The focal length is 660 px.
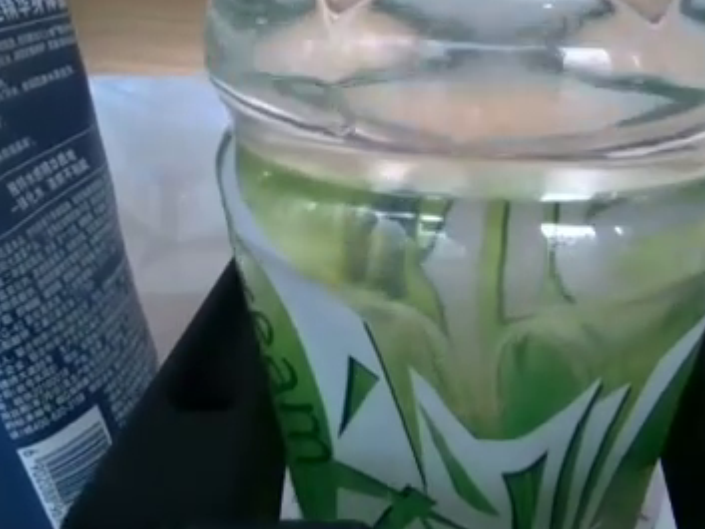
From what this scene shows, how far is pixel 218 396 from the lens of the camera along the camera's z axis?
0.089 metres

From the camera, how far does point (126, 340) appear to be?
0.187 metres

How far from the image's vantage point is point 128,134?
0.248 metres

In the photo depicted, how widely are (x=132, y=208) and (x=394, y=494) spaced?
0.644 feet

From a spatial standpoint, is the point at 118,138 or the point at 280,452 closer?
the point at 280,452

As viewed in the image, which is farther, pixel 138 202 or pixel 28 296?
pixel 138 202

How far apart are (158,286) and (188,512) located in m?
0.206

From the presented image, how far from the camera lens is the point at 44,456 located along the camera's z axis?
0.549ft

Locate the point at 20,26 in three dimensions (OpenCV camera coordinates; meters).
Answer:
(-0.078, -0.056, 0.159)

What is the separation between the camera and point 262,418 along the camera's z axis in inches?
3.43

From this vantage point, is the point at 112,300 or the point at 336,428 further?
the point at 112,300

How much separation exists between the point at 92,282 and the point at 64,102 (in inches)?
1.84

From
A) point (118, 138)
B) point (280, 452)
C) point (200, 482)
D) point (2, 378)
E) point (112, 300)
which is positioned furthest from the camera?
point (118, 138)

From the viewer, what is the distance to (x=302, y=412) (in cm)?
8.8

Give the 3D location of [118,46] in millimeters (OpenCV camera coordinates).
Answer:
(-165, -156, 475)

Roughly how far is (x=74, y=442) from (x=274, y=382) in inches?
4.13

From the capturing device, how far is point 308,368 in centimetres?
8.3

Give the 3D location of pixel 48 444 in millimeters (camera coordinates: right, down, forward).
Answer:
(-73, 43, 167)

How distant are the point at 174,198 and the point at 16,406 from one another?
11.6cm

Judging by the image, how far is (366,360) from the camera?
7.9cm

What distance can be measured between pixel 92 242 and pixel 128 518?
119 mm

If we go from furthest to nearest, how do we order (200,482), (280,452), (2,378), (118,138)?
(118,138)
(2,378)
(280,452)
(200,482)

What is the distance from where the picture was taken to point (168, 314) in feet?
0.896
